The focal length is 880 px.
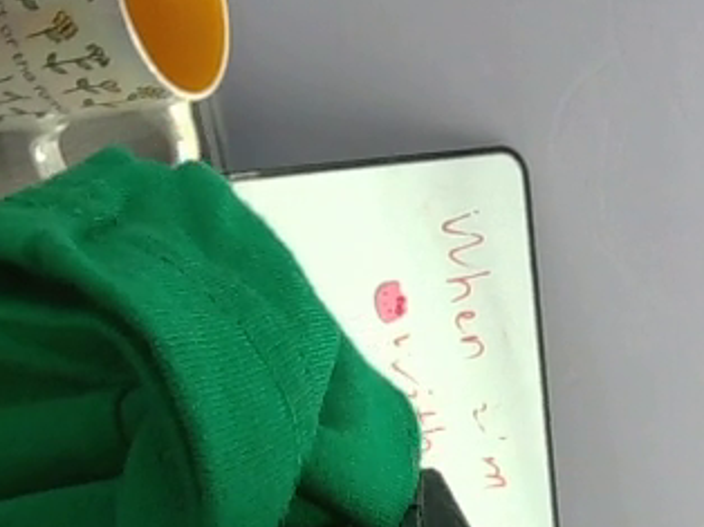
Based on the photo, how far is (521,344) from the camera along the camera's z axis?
2.207 ft

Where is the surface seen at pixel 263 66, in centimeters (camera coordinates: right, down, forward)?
(-6.9, -15.4, 72.2)

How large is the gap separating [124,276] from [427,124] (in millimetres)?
595

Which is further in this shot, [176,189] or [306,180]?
[306,180]

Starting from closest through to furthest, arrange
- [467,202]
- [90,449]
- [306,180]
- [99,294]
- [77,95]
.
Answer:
[99,294] → [90,449] → [77,95] → [306,180] → [467,202]

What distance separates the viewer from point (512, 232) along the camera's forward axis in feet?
2.180

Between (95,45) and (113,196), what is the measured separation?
10.15 inches

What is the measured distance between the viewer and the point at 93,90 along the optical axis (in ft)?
1.261

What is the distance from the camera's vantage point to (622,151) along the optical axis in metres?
0.644

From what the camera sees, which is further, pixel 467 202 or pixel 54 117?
pixel 467 202

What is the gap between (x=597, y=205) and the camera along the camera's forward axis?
660 millimetres

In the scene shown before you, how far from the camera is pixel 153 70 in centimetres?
37.0

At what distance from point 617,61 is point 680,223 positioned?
0.126 metres

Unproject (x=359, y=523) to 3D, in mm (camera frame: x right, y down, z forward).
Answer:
(1, 32, 107)

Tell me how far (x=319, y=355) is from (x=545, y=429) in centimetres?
60.8

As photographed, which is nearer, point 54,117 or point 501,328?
point 54,117

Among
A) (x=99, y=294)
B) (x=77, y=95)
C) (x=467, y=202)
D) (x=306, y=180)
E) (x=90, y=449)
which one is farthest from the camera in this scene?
(x=467, y=202)

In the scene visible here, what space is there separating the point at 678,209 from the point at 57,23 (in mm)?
454

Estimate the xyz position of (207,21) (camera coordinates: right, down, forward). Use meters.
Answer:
(-0.066, -0.111, 0.426)

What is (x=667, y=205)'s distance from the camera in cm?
64.3

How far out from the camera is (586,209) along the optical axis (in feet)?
2.181

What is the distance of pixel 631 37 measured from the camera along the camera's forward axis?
62.1 cm

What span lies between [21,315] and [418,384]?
0.509 m
